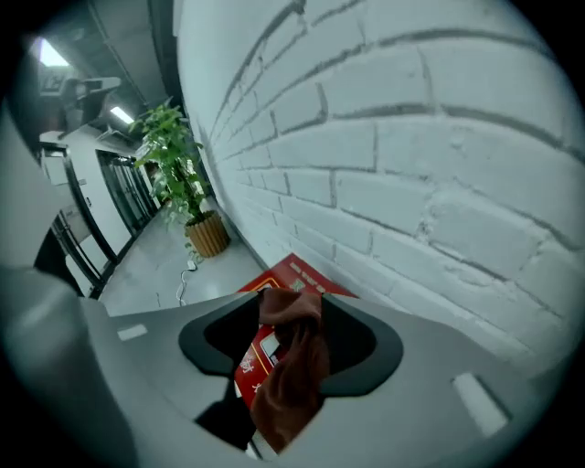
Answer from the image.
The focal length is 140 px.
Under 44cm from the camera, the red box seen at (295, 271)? yes
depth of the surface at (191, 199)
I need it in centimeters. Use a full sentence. The surface at (191, 199) sits 104.7cm from the camera.
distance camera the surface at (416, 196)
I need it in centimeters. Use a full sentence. From the viewpoint of this photo, the surface at (416, 196) is 10.2cm away.
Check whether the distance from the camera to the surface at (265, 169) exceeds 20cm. yes
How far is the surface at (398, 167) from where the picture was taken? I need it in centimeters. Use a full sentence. In this image, the depth of the surface at (398, 167) is roughly 10.4cm.
